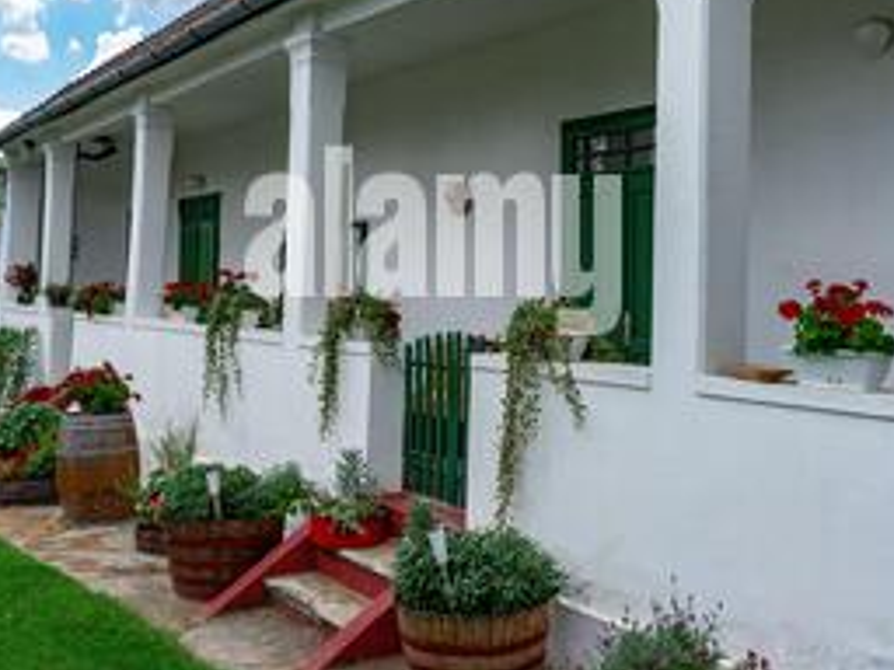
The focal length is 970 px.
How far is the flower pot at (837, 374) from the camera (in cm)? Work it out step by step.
Edge pixels: (793, 368), (889, 370)
True size ~ 33.3 cm
Size in the image = sqrt((889 - 793)**2 + (370 - 368)**2) = 96 px
Distance = focal length * true size / size in the image = 970 * 33.3 / 96 = 336.5 cm
